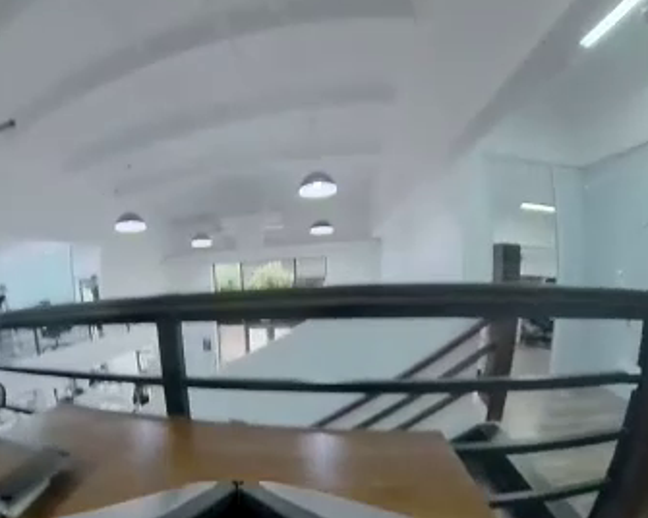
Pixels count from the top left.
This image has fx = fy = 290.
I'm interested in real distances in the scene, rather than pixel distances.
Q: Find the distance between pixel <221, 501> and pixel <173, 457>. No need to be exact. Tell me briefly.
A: Straight line: 48 cm.
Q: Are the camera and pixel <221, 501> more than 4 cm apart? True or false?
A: true
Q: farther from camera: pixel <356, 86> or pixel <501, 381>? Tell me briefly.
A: Pixel <356, 86>.
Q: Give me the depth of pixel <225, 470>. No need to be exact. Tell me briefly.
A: Close to 38 cm.
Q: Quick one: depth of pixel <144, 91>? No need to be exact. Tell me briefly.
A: Looks like 359 cm.
